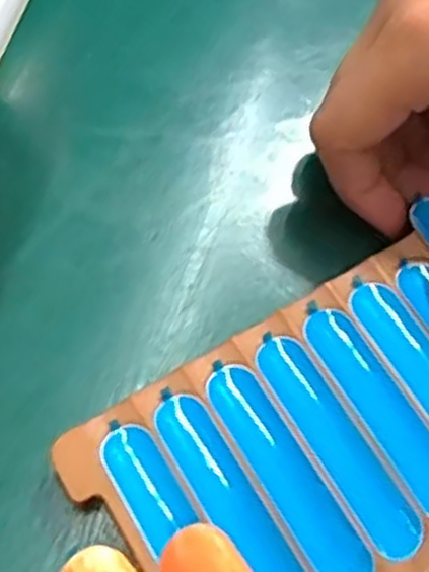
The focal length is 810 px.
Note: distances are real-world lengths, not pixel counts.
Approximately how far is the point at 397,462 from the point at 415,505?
0.036 feet

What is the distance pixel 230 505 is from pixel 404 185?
0.109m

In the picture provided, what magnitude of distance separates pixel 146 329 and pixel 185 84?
88mm

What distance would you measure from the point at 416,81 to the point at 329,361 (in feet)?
0.256

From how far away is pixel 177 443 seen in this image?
0.213 metres

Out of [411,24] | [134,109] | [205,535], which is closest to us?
[205,535]

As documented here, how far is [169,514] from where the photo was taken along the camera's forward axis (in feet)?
0.673

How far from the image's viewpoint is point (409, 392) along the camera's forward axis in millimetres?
224

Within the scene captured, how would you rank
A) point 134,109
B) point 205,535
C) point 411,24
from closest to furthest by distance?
point 205,535
point 411,24
point 134,109

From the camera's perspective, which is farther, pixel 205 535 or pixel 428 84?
pixel 428 84

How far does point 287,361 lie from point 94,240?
69mm

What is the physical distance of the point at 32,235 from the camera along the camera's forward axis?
24.2 cm

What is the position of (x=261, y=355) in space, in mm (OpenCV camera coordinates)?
(13, 19, 224)

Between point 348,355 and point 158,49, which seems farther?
point 158,49

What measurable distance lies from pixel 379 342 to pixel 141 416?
0.226 feet

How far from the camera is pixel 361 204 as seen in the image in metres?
0.242

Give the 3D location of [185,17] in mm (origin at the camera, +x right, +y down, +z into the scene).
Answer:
(-10, -96, 284)

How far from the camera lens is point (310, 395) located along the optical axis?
0.220 m

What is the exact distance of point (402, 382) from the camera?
0.225 metres

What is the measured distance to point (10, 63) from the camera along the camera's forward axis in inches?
10.35

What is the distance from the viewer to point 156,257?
0.247 m

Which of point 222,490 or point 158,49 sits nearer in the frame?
point 222,490

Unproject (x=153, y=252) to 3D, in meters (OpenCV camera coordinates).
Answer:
(-0.019, -0.011, 0.247)
